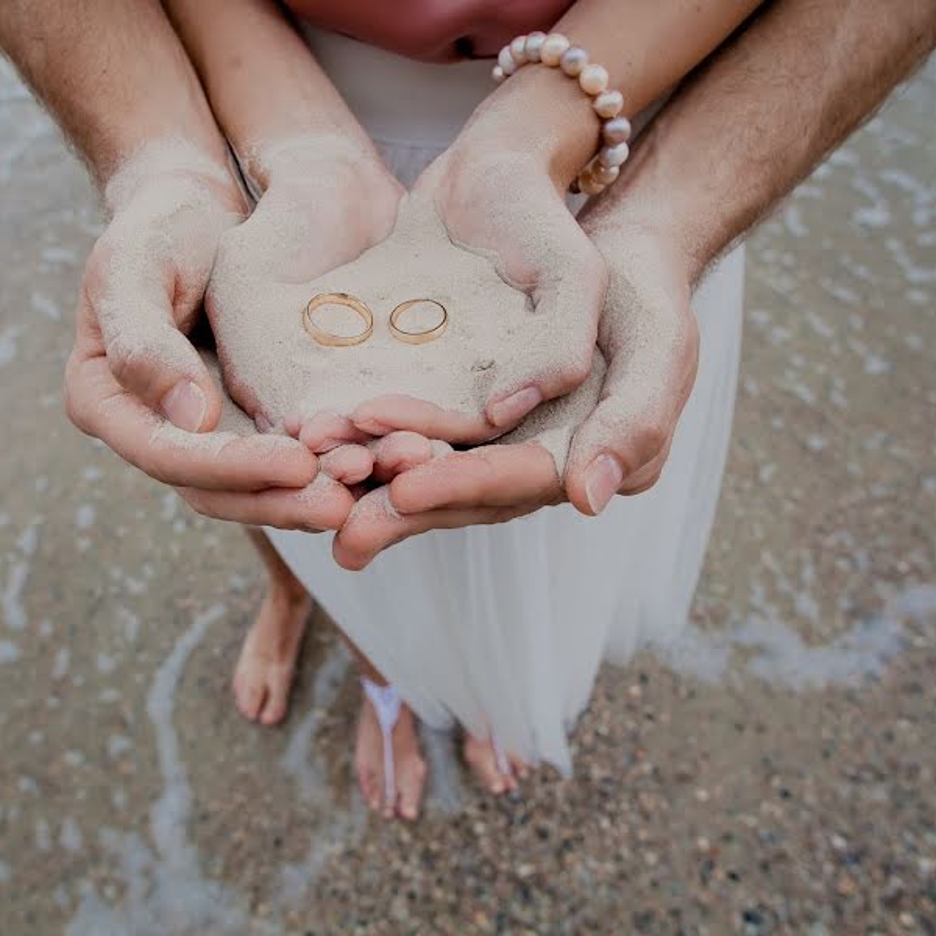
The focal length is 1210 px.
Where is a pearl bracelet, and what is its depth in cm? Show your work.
Pixel: (593, 88)
Edge pixels: (534, 33), (620, 173)
Size in the image = √((620 - 534)² + (173 - 33)²) = 164 px
Physical size ≈ 6.2 cm
Distance = focal length · physical size / size in the image = 1210 · 6.2 / 164 = 45.7 cm
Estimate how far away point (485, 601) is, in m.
0.530
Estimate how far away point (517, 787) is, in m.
0.636
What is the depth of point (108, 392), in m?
0.397
